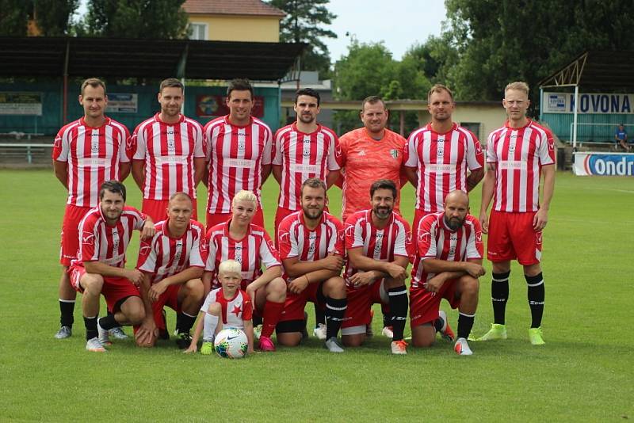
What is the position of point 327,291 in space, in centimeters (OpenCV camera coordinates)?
(7, 56, 1083)

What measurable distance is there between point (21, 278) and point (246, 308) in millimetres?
5598

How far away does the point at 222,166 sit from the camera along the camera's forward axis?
1213 centimetres

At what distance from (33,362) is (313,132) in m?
3.38

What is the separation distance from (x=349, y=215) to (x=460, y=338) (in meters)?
1.90

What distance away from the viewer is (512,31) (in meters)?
71.0

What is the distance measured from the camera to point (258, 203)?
11858 mm

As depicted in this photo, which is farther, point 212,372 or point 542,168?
point 542,168

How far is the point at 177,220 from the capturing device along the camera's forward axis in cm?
1065

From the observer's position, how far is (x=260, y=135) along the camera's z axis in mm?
12182

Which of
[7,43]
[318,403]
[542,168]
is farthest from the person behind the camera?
[7,43]

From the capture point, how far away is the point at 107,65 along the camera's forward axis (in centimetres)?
5458

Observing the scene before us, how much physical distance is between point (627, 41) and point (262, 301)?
2326 inches

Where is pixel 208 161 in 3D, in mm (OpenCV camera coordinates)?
(-846, -393, 12250)

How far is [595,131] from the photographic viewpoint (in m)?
64.5

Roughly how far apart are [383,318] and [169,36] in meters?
49.0

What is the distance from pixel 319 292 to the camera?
11.2 m

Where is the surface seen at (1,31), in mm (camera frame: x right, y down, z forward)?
(-11605, -6642, 57720)

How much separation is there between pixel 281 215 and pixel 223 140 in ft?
2.69

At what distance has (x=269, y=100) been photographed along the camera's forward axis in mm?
62179

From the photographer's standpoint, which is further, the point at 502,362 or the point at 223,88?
the point at 223,88

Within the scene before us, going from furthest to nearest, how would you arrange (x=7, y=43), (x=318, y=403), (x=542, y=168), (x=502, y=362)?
1. (x=7, y=43)
2. (x=542, y=168)
3. (x=502, y=362)
4. (x=318, y=403)

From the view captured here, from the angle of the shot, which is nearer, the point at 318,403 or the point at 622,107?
the point at 318,403
